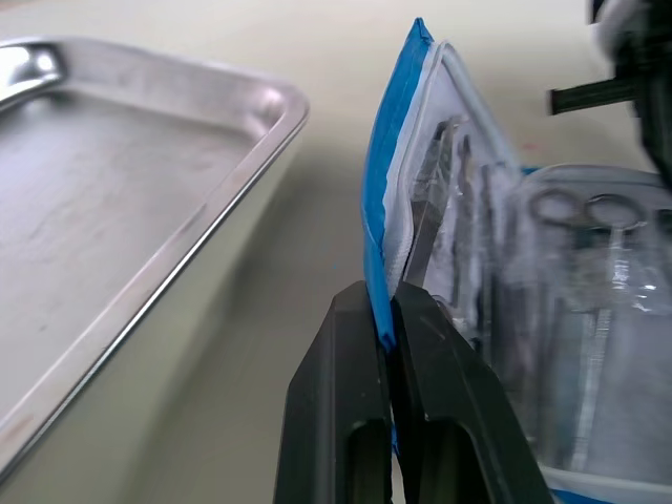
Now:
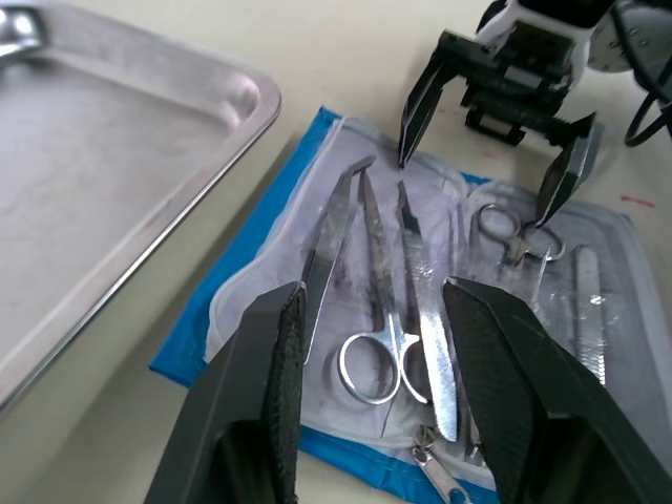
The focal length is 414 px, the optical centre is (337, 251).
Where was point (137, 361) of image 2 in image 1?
[181, 381]
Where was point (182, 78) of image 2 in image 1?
[202, 96]
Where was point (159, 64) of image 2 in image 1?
[178, 84]
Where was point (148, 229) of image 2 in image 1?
[186, 233]
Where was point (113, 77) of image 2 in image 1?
[133, 103]
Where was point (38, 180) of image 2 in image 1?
[63, 202]
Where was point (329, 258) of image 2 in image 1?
moved
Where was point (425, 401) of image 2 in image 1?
hidden
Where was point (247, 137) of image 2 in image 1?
[278, 139]
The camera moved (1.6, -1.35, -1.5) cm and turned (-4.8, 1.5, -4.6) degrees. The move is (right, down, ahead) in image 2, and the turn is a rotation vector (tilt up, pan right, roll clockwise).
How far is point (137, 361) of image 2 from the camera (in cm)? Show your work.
In image 1: (181, 381)
Lens distortion: small
With the camera's turn undone = (181, 381) rotated by (4.8, -1.5, 4.6) degrees = (163, 332)
Disparity in y = 332 − 361 = -29 px
Pixels from centre = 332 − 251 = 81 px
Depth = (focal length × move down − pixels from centre × move ahead) ÷ disparity = (414 × (-1.35) − 81 × (-1.5)) ÷ (-29) = (-558.9 − (-121.5)) ÷ (-29) = -437.4 ÷ (-29) = 15.1 cm
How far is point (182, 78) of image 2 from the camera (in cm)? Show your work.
In image 1: (202, 96)
Lens distortion: small
With the camera's turn undone = (202, 96) rotated by (4.8, -1.5, 4.6) degrees = (200, 42)
Disparity in y = 42 − 78 = -36 px
Pixels from centre = 42 − 251 = -209 px
Depth = (focal length × move down − pixels from centre × move ahead) ÷ disparity = (414 × (-1.35) − (-209) × (-1.5)) ÷ (-36) = (-558.9 − 313.5) ÷ (-36) = -872.4 ÷ (-36) = 24.2 cm
